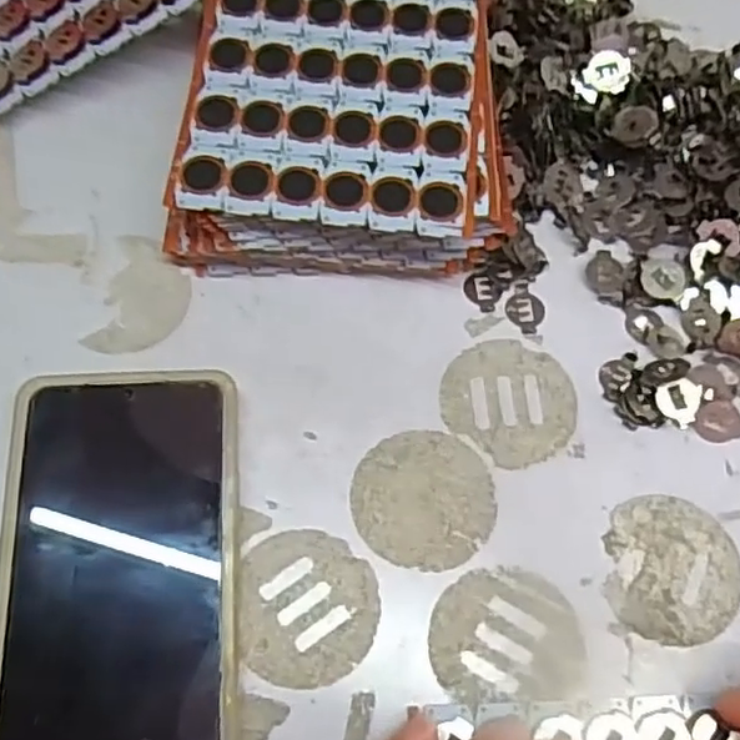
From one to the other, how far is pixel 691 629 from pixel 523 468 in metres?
0.083

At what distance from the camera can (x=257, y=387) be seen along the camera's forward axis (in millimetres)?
309

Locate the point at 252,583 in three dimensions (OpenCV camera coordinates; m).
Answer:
(-0.043, 0.078, 0.278)

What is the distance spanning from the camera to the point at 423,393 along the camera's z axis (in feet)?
1.022

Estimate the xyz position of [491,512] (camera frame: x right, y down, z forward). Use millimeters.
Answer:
(46, 54, 293)

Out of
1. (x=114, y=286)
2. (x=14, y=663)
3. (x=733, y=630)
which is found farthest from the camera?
(x=114, y=286)

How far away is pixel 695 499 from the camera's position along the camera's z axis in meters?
0.301

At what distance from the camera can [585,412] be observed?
12.26 inches

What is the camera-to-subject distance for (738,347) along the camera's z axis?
319 millimetres

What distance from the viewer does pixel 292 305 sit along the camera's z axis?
12.77 inches

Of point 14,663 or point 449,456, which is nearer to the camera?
point 14,663

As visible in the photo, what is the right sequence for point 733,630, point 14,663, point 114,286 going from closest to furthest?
point 14,663 < point 733,630 < point 114,286

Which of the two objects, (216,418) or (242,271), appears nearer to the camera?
(216,418)

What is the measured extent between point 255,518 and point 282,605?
0.111 feet

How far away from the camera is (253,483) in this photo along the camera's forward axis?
11.54 inches

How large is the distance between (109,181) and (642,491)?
0.851 feet

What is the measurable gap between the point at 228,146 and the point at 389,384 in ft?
0.370

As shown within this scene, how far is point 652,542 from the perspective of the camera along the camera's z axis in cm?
29.1

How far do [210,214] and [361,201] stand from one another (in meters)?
0.057

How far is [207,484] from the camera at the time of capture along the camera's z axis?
0.912 feet

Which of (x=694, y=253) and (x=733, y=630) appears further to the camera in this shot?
(x=694, y=253)

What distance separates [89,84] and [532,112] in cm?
20.2

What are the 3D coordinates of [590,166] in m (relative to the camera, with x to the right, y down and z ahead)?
(0.100, -0.092, 0.357)
